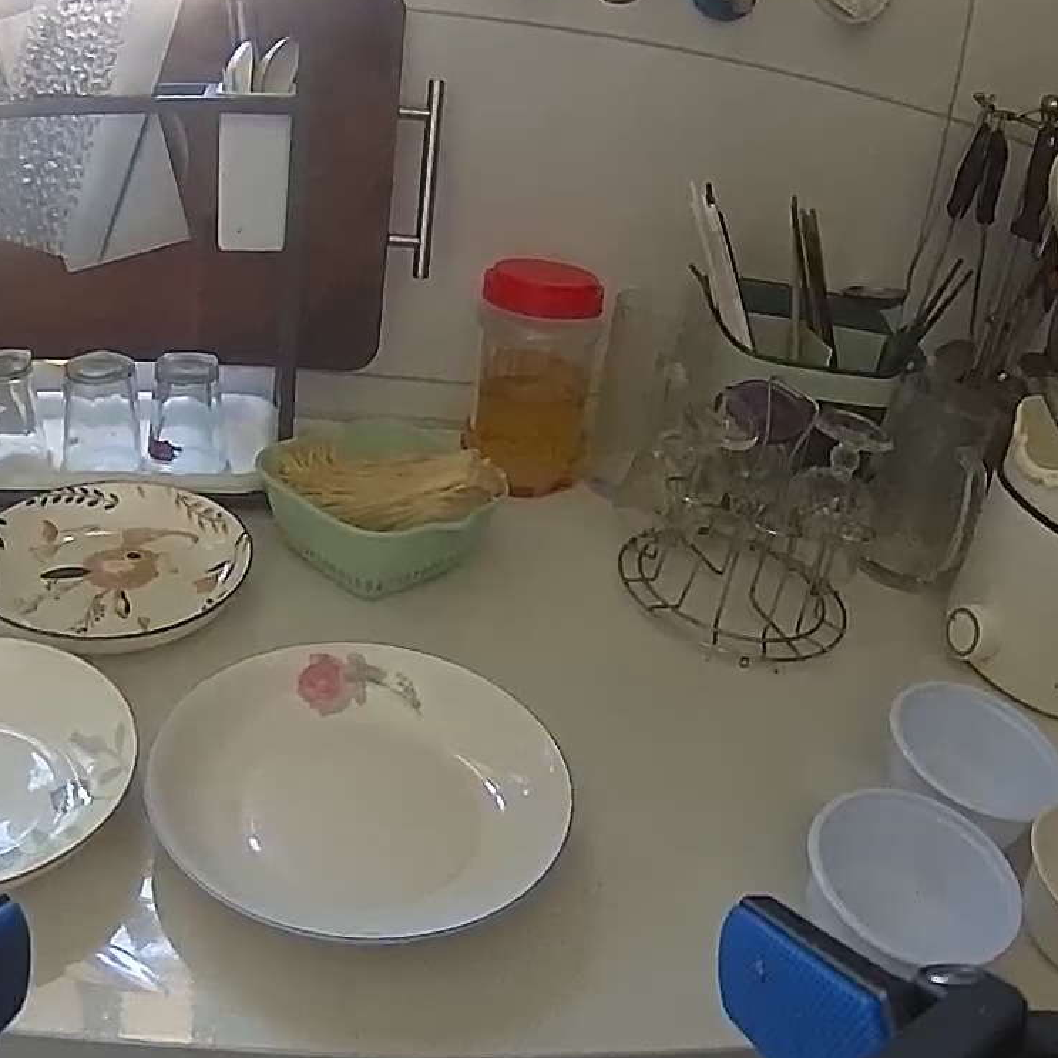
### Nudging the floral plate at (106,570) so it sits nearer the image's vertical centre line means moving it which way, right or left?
right

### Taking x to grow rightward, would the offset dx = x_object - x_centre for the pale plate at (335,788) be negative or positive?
negative

